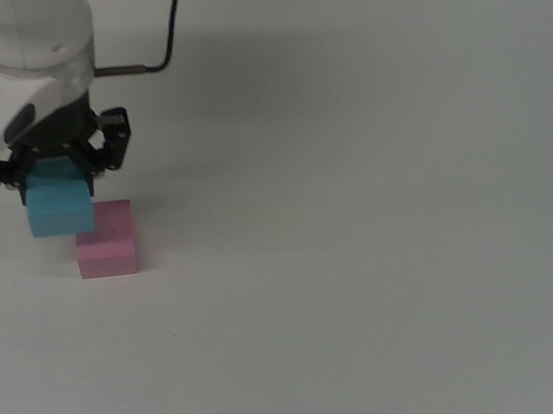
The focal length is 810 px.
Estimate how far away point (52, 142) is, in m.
0.64
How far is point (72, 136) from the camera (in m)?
0.65
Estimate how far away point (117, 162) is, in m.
0.72
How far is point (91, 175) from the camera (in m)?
0.74
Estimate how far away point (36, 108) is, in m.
0.57
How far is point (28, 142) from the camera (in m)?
0.64
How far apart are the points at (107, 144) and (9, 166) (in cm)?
8.9
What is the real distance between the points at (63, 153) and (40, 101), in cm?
11.9
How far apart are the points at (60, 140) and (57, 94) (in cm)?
6.9
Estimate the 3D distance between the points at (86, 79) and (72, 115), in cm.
3.8
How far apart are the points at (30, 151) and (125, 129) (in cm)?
8.1
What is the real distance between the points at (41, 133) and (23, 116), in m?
0.06
